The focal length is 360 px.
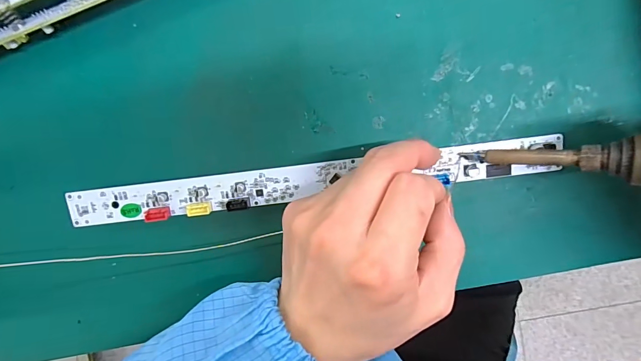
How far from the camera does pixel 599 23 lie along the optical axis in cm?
21.1

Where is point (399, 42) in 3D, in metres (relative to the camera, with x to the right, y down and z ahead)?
(0.047, -0.082, 0.213)

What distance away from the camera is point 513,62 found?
21.3 centimetres

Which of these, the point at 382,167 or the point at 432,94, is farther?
the point at 432,94

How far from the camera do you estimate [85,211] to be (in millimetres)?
216

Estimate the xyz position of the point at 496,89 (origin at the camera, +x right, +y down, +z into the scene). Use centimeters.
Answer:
(10.5, -5.4, 21.6)

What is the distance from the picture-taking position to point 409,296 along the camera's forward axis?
155 mm

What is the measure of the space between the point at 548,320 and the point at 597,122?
0.991 metres

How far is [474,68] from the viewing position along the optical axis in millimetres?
214

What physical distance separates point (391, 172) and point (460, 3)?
0.119 metres

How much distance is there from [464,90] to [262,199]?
13.7 centimetres

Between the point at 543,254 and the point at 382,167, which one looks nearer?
the point at 382,167

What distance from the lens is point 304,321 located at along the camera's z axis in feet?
0.581

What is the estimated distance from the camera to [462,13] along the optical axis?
211mm

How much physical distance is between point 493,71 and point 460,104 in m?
0.027

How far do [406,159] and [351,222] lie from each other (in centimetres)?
4.6

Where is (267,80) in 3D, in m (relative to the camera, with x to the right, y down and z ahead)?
(-0.032, -0.061, 0.219)

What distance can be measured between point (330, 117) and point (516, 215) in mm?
130

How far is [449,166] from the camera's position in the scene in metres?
0.212

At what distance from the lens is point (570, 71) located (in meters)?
0.213
